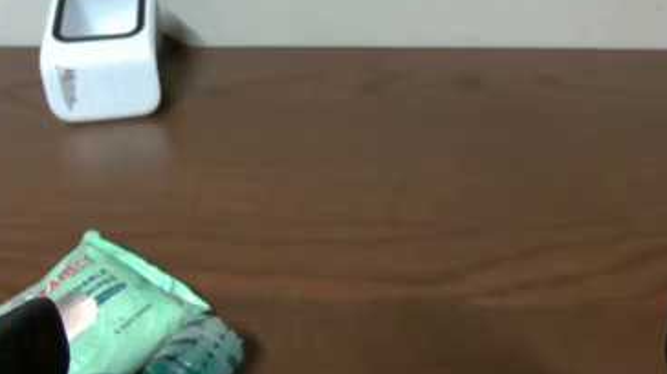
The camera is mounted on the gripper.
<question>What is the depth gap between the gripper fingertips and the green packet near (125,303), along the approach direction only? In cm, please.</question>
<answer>15.0cm more.</answer>
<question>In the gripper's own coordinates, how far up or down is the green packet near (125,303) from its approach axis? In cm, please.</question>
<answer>Move 11.9cm down.</answer>
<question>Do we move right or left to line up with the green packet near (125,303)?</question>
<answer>I'm going with left.</answer>
